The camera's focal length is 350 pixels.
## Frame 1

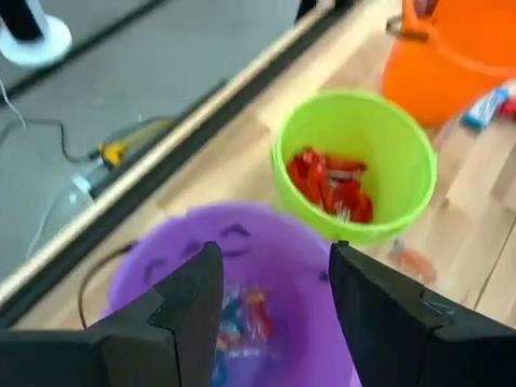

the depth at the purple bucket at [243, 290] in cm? 35.3
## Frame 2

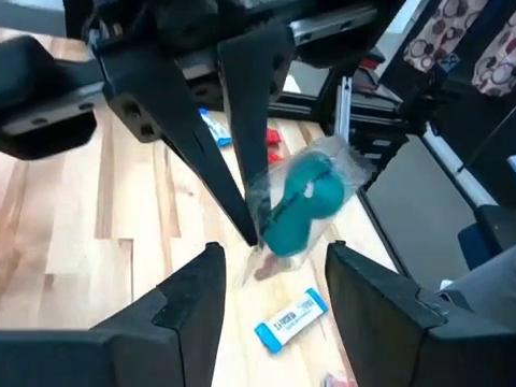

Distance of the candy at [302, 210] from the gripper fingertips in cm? 2.4
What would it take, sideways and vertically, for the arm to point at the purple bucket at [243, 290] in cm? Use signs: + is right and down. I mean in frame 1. (-1.3, +15.5)
